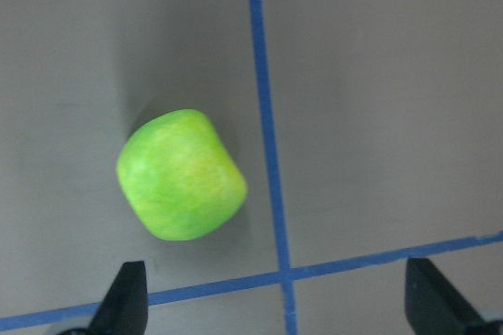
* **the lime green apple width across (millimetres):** 65
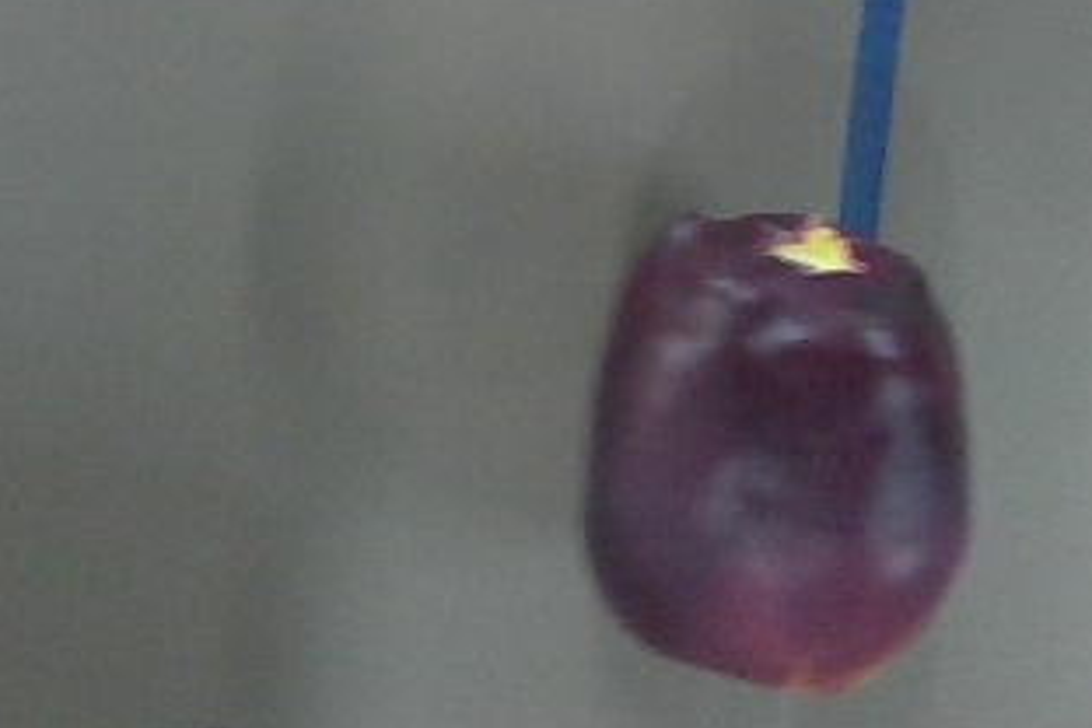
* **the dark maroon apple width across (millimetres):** 72
